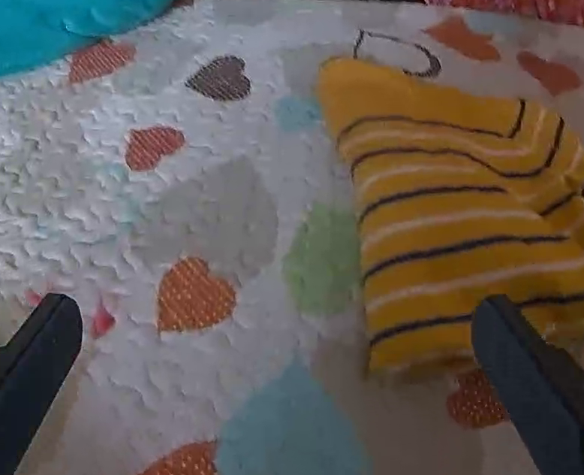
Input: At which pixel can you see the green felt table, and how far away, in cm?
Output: no green felt table visible
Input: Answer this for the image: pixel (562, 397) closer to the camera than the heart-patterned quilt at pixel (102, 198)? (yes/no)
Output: yes
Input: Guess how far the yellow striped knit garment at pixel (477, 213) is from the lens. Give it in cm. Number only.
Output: 26.6
